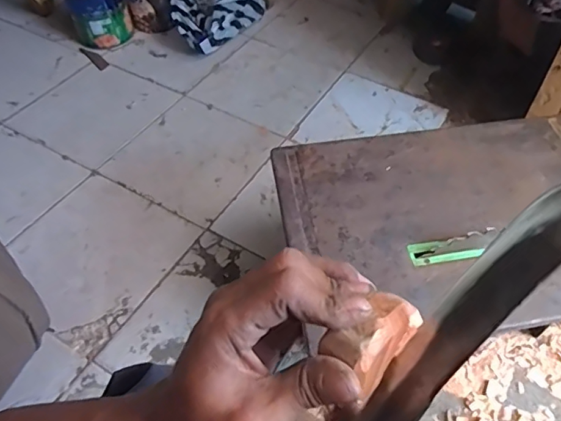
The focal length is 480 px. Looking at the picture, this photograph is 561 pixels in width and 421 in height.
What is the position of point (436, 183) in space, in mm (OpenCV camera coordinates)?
(231, -40, 691)

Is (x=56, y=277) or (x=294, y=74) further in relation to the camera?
(x=294, y=74)

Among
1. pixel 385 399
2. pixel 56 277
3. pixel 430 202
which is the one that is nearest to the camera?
pixel 385 399

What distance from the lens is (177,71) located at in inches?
48.60

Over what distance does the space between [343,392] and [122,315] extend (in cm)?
67.6

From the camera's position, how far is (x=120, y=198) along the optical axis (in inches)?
38.71

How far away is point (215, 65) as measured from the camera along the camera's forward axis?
4.103ft

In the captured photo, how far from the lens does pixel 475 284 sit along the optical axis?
0.831ft

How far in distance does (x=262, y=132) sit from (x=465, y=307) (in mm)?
886

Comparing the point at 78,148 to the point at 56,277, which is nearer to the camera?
the point at 56,277

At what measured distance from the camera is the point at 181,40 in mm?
1308

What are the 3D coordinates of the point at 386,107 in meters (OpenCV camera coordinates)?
(0.260, -0.252, 1.138)

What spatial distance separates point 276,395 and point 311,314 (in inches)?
1.76

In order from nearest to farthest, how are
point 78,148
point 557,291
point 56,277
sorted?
point 557,291
point 56,277
point 78,148

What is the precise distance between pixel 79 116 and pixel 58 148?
0.331ft

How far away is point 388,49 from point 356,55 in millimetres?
94

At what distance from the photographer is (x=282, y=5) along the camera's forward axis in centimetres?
143.5

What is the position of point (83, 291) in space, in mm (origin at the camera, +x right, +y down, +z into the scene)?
(-340, 138, 858)

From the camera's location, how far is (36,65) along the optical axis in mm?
1256

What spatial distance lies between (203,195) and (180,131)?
0.711 ft

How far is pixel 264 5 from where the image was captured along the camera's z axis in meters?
1.353

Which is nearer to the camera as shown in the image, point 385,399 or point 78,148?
point 385,399

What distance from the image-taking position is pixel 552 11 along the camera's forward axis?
133.2 cm
